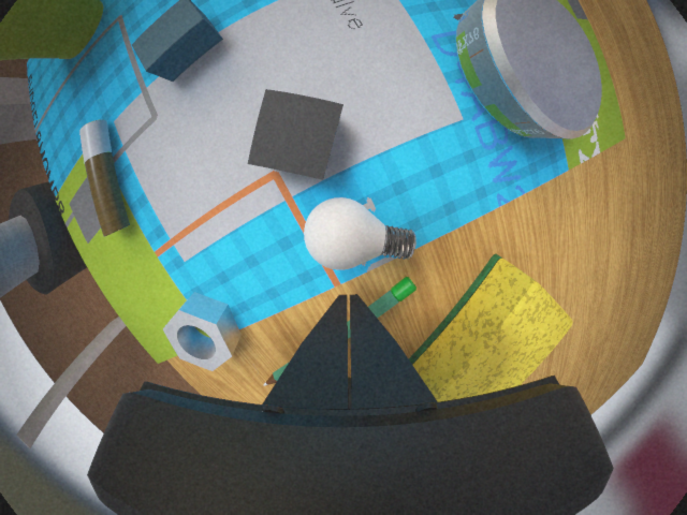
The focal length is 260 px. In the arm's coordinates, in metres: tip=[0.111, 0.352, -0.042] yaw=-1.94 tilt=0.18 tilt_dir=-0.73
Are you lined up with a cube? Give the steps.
Cube: at (294, 133)
Where the gripper would land: (344, 272)
Gap right in the picture ≈ -0.018 m
Gap up in the picture ≈ 0.067 m
Picture right, in the arm's axes = (cos(yaw), sin(yaw)) = (cos(-1.94), sin(-1.94)) = (-0.361, -0.933)
Picture up, in the arm's axes = (-sin(yaw), cos(yaw)) = (0.933, -0.361)
Move = gap right × picture right + gap up × picture up = -0.018 × (-0.361, -0.933) + 0.067 × (0.933, -0.361) = (0.069, -0.007) m
Goal = tip + move = (0.111, 0.352) + (0.069, -0.007) = (0.180, 0.345) m
Length of the move = √(0.069² + (-0.007)²) = 0.069 m
Lined up (within 0.02 m)? 0.069 ≥ 0.02, so no
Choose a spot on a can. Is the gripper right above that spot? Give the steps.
Can: at (530, 67)
Where the gripper would land: (344, 272)
Gap right in the picture ≈ 0.077 m
Gap up in the picture ≈ 0.104 m
Picture right, in the arm's axes = (cos(yaw), sin(yaw)) = (cos(-1.94), sin(-1.94)) = (-0.361, -0.933)
Picture up, in the arm's axes = (-sin(yaw), cos(yaw)) = (0.933, -0.361)
Move = gap right × picture right + gap up × picture up = 0.077 × (-0.361, -0.933) + 0.104 × (0.933, -0.361) = (0.069, -0.109) m
Goal = tip + move = (0.111, 0.352) + (0.069, -0.109) = (0.180, 0.243) m
Length of the move = √(0.069² + (-0.109)²) = 0.129 m
Lined up (within 0.02 m)? 0.129 ≥ 0.02, so no
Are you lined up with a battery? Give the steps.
Battery: at (103, 177)
Where the gripper would land: (344, 272)
Gap right in the picture ≈ -0.127 m
Gap up in the picture ≈ 0.066 m
Picture right, in the arm's axes = (cos(yaw), sin(yaw)) = (cos(-1.94), sin(-1.94)) = (-0.361, -0.933)
Picture up, in the arm's axes = (-sin(yaw), cos(yaw)) = (0.933, -0.361)
Move = gap right × picture right + gap up × picture up = -0.127 × (-0.361, -0.933) + 0.066 × (0.933, -0.361) = (0.107, 0.095) m
Goal = tip + move = (0.111, 0.352) + (0.107, 0.095) = (0.218, 0.447) m
Length of the move = √(0.107² + 0.095²) = 0.143 m
Lined up (within 0.02 m)? 0.143 ≥ 0.02, so no
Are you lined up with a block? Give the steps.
Block: at (176, 41)
Where the gripper would land: (344, 272)
Gap right in the picture ≈ -0.069 m
Gap up in the picture ≈ 0.118 m
Picture right, in the arm's axes = (cos(yaw), sin(yaw)) = (cos(-1.94), sin(-1.94)) = (-0.361, -0.933)
Picture up, in the arm's axes = (-sin(yaw), cos(yaw)) = (0.933, -0.361)
Move = gap right × picture right + gap up × picture up = -0.069 × (-0.361, -0.933) + 0.118 × (0.933, -0.361) = (0.135, 0.022) m
Goal = tip + move = (0.111, 0.352) + (0.135, 0.022) = (0.246, 0.374) m
Length of the move = √(0.135² + 0.022²) = 0.137 m
Lined up (within 0.02 m)? 0.137 ≥ 0.02, so no
